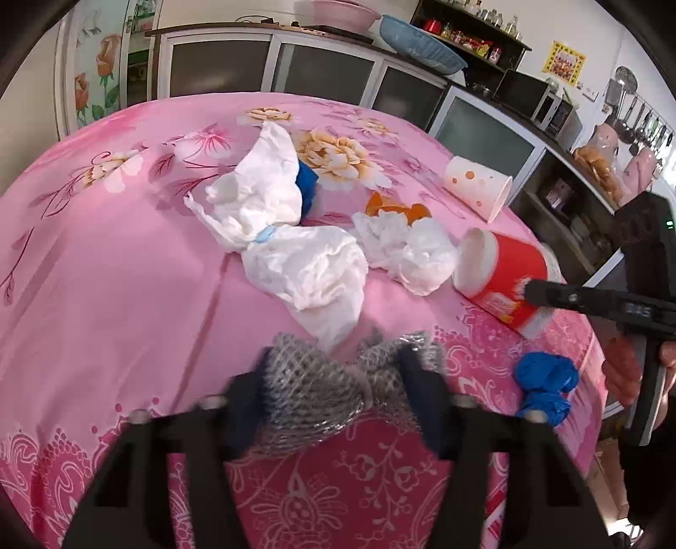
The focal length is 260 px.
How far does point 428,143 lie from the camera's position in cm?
45.7

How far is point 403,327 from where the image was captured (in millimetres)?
155

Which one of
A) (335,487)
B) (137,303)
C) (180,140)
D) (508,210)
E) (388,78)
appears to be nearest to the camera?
(335,487)

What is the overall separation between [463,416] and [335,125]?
412 mm

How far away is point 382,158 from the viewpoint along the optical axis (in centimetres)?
32.1

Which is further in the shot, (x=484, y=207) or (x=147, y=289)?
(x=484, y=207)

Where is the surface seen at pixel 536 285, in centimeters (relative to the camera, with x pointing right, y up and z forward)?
(14.8, 0.2, 15.2)

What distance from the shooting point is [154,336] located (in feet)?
0.347

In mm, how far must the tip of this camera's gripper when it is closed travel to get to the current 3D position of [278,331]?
33

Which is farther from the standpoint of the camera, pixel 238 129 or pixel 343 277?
pixel 238 129

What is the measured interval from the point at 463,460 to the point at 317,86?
1203 millimetres

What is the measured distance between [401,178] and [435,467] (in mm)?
301

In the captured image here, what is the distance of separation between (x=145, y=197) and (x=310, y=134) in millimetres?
222

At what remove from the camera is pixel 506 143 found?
86.7 cm

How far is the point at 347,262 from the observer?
0.443 ft

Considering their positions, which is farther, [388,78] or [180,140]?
[388,78]

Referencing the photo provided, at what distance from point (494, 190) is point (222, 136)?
0.330 m

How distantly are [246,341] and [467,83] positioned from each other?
2.092 meters

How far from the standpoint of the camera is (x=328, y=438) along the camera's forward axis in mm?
105

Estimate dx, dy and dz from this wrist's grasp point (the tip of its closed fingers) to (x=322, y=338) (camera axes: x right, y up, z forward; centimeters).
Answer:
(-0.8, 0.9, 0.3)

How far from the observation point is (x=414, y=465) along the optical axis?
104 millimetres

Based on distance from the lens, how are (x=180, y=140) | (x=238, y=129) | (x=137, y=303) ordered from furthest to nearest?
(x=238, y=129) > (x=180, y=140) > (x=137, y=303)

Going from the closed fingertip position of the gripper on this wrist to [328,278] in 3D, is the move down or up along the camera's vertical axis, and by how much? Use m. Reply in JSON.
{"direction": "up", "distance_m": 0.040}

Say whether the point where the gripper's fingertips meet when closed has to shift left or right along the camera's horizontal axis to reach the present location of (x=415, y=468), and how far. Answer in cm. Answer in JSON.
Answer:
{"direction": "right", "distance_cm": 3.9}

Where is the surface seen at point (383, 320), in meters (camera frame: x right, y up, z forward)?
(0.028, -0.020, 0.155)

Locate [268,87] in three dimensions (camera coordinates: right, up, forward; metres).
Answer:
(-0.272, 0.783, 0.767)

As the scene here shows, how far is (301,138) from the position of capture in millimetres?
282
